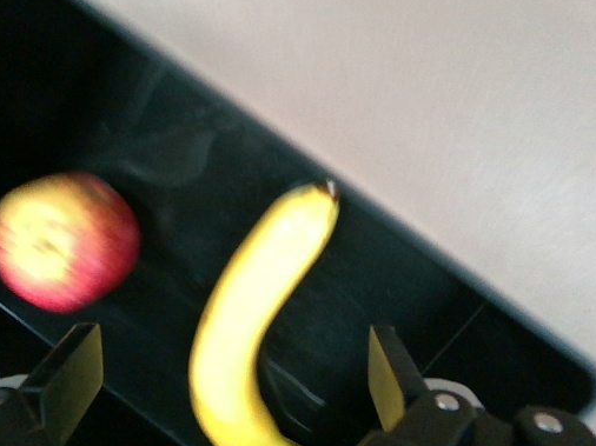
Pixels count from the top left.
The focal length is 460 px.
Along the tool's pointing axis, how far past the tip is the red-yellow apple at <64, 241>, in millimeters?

Approx. 77 millimeters.

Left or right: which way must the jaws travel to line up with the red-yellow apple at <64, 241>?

Left, that's it.

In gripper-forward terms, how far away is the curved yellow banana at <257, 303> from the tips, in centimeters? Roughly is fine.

Looks like 9 centimeters.

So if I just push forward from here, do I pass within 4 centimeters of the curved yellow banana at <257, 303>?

Yes.

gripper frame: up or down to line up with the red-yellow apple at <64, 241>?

Move the gripper up.

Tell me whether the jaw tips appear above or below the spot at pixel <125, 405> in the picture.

The jaw tips appear above the spot at pixel <125, 405> in the picture.

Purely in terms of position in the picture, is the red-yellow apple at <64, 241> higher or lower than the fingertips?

In the picture, the red-yellow apple at <64, 241> appears higher than the fingertips.

